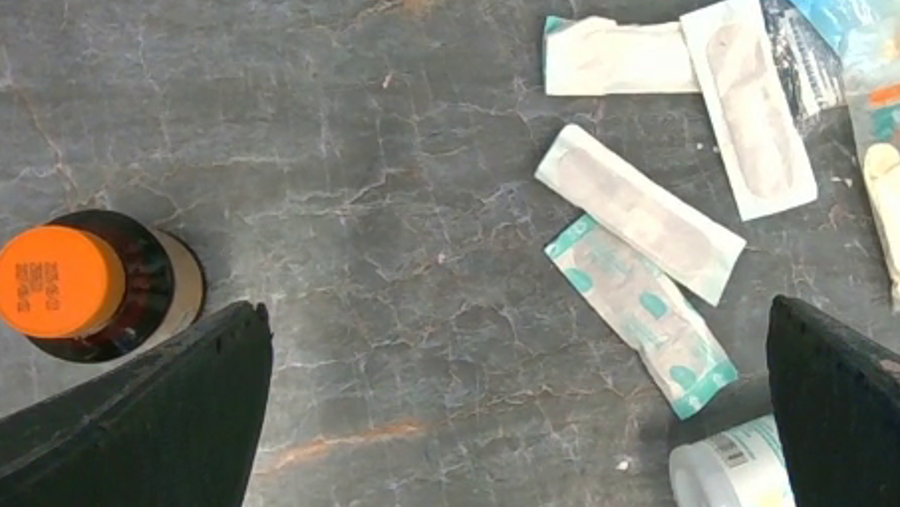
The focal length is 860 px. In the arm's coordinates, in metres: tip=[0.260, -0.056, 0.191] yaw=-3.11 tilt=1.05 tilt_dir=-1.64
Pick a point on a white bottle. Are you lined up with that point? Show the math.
White bottle: pixel (732, 488)
Spot straight below the gripper: (434, 334)
Offset right in the image: about 0.100 m
Offset up in the image: about -0.053 m
Image right, in the arm's axes = (cos(yaw), sin(yaw)) = (cos(-3.11), sin(-3.11)) = (-1.000, -0.032)
Image up, in the arm's axes = (-sin(yaw), cos(yaw)) = (0.032, -1.000)
Move = offset right * image right + offset up * image up = 0.100 * (-1.000, -0.032) + (-0.053) * (0.032, -1.000) = (-0.102, 0.050) m
Goal = tip + move = (0.260, -0.056) + (-0.102, 0.050) = (0.158, -0.006) m
Length of the move = sqrt((-0.102)^2 + 0.050^2) = 0.114 m
Lined up (within 0.02 m)? 0.114 >= 0.02, so no
